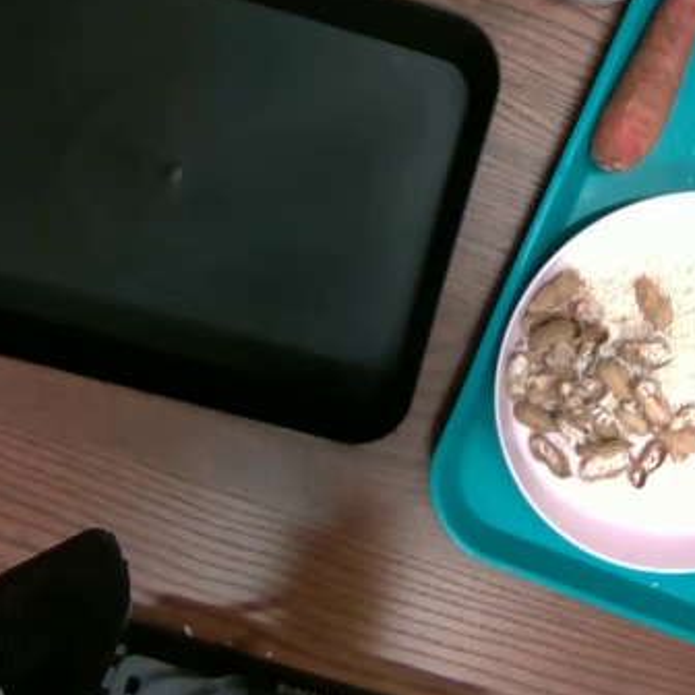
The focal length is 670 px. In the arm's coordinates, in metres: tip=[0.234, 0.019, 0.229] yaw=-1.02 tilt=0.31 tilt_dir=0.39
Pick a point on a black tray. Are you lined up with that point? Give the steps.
Black tray: pixel (137, 149)
Going straight down, the gripper lands at: (422, 330)
Offset right in the picture ~ -0.131 m
Offset up in the picture ~ 0.081 m
Picture right, in the arm's axes = (cos(yaw), sin(yaw)) = (cos(-1.02), sin(-1.02)) = (0.523, -0.852)
Picture up, in the arm's axes = (-sin(yaw), cos(yaw)) = (0.852, 0.523)
Move = offset right * picture right + offset up * picture up = -0.131 * (0.523, -0.852) + 0.081 * (0.852, 0.523) = (0.000, 0.154) m
Target = tip + move = (0.234, 0.019) + (0.000, 0.154) = (0.234, 0.173) m
Distance to move = sqrt(0.000**2 + 0.154**2) = 0.154 m
Lined up (within 0.02 m)? 0.154 >= 0.02, so no
